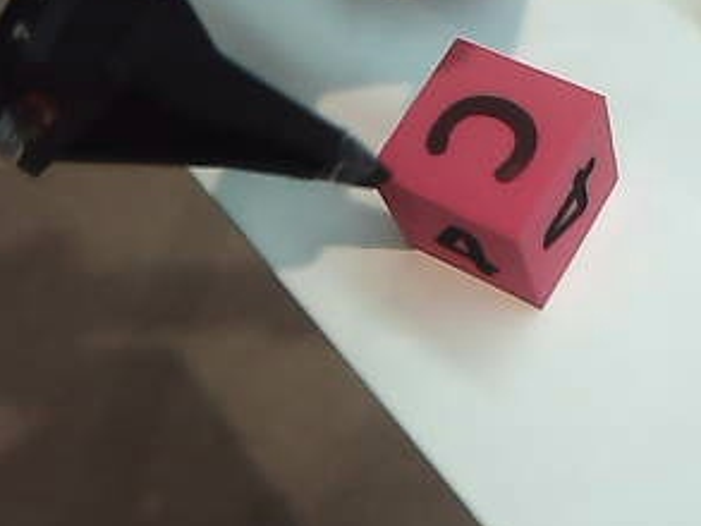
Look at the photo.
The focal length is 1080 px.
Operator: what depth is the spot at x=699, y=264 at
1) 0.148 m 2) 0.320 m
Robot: 2
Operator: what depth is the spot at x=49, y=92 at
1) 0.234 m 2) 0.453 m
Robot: 1
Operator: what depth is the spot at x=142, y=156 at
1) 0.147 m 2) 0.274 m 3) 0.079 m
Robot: 2
